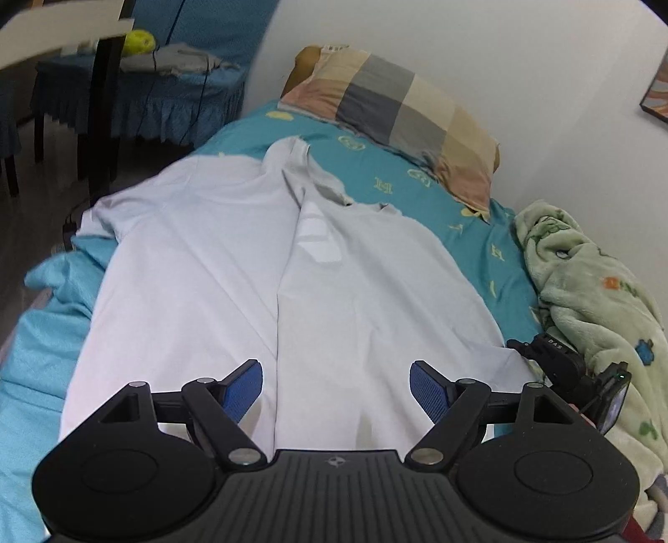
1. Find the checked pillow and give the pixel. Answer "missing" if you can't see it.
x=401, y=109
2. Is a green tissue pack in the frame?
No
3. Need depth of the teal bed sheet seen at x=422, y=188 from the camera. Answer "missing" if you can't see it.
~731 mm
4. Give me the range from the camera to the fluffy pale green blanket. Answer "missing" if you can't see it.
~465 mm
